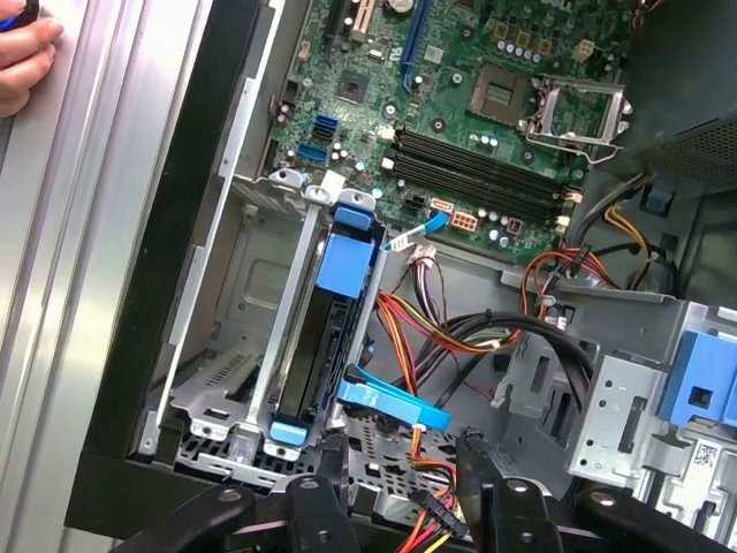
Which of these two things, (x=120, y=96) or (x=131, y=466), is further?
(x=120, y=96)

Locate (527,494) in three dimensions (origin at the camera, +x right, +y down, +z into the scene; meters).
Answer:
(0.036, 0.049, 0.103)

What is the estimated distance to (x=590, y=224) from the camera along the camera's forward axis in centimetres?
36.1

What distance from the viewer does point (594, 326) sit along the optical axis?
0.297m

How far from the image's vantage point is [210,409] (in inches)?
9.10

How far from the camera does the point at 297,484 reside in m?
0.106

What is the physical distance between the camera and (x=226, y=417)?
0.230 meters

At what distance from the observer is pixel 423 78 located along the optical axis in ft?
1.174

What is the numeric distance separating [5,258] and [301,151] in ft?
0.826

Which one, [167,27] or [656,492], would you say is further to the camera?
[167,27]

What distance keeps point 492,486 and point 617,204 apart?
0.342 metres

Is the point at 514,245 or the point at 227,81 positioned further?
the point at 514,245

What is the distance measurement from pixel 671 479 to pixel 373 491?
0.495ft

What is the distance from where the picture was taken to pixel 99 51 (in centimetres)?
35.7

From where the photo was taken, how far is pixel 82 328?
1.198ft

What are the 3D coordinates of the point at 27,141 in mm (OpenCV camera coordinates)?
(-270, -112, 357)

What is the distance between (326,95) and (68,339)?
28.5 centimetres

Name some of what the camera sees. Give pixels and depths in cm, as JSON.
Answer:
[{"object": "motherboard", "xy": [461, 114], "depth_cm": 36.1}, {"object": "blue clip", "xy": [344, 259], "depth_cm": 21.6}]
